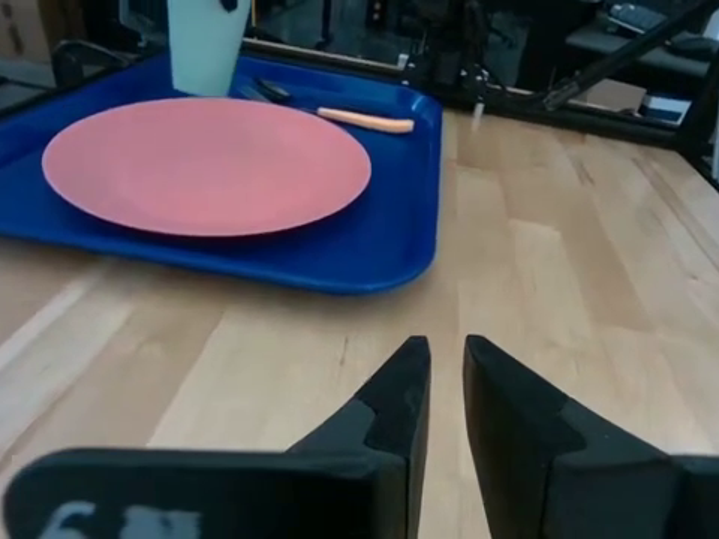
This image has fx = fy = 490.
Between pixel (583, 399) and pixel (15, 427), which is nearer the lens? pixel (15, 427)
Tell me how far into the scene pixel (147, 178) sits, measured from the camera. 414 millimetres
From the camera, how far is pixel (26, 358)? 261 millimetres
